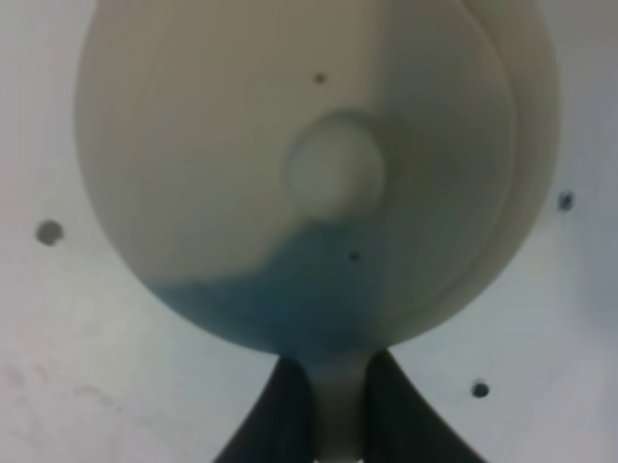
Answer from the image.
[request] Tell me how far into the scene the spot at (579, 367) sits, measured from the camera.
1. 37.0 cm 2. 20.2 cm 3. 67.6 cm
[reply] 2
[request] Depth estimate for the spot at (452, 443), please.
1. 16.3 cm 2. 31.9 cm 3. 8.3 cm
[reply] 3
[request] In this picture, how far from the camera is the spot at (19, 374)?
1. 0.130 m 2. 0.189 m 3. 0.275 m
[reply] 2
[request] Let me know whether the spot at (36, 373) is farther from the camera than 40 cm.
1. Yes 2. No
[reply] 2
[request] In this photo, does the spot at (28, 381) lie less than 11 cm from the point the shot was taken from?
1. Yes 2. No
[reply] 2
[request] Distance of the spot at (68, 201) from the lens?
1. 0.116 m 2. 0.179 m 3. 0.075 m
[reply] 2
